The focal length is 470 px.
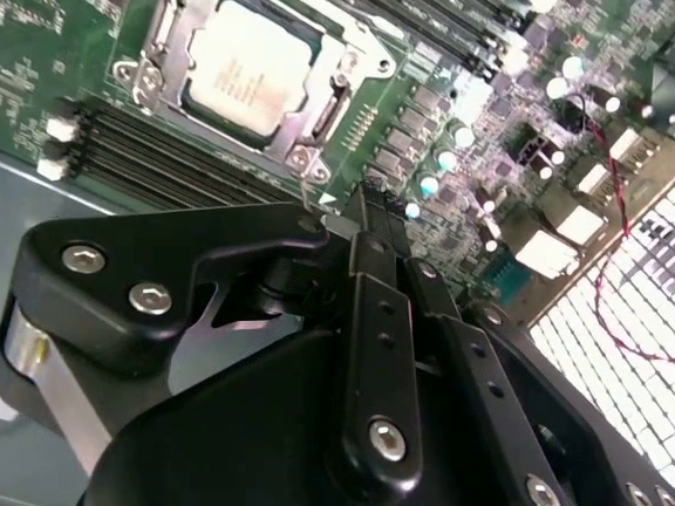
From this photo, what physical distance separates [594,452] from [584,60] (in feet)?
0.538

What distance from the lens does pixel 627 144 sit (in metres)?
0.191

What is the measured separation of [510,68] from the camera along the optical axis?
17.4 centimetres

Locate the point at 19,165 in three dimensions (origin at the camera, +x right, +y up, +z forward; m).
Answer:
(-0.148, 0.041, 0.214)

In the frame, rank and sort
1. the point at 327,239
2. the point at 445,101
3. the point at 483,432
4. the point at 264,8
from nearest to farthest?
1. the point at 483,432
2. the point at 327,239
3. the point at 264,8
4. the point at 445,101

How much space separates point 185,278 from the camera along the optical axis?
0.079 m

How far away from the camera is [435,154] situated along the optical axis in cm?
20.9

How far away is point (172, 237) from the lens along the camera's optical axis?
0.086 metres

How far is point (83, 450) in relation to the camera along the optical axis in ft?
0.221

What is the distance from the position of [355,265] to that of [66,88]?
16.9 centimetres

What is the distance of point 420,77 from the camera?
0.193 m

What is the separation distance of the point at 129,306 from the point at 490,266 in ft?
0.673

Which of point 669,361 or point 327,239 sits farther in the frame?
point 669,361

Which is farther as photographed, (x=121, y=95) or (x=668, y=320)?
(x=121, y=95)

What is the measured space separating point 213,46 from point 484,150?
0.406 ft

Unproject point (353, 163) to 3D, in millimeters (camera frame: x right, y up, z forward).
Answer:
(7, 41, 214)

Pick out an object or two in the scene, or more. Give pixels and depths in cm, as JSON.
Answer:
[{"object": "cpu", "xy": [247, 63], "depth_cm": 18.3}]

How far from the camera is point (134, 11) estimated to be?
18.1 centimetres
